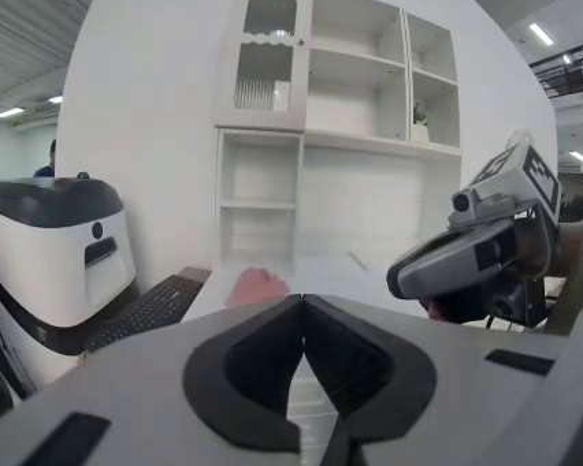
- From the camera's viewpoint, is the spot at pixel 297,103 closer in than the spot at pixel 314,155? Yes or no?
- yes
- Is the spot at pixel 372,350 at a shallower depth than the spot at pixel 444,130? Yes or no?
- yes
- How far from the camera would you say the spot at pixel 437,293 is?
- 119 mm
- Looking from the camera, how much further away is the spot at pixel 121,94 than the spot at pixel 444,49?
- 114 mm
